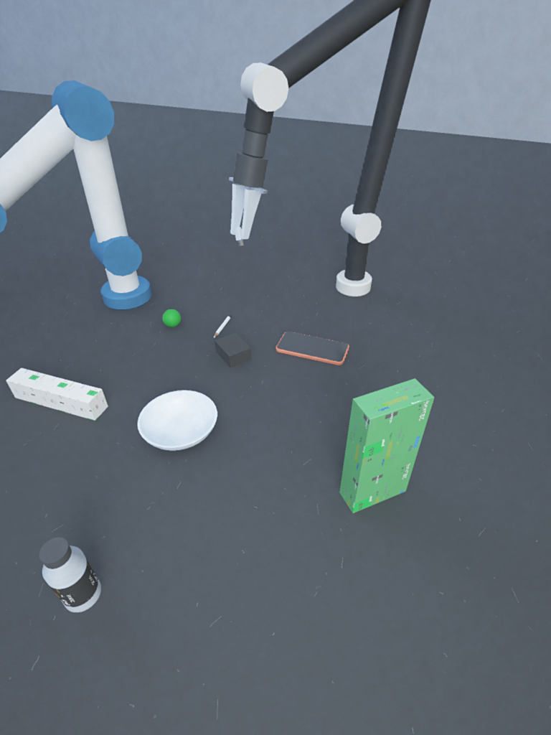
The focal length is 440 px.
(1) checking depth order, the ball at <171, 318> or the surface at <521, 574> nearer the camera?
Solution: surface at <521, 574>
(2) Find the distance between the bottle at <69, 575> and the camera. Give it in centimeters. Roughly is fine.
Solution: 49
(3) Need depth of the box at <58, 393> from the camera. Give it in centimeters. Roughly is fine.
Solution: 77
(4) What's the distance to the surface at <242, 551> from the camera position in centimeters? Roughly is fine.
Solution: 60
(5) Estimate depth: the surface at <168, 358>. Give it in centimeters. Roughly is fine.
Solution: 92
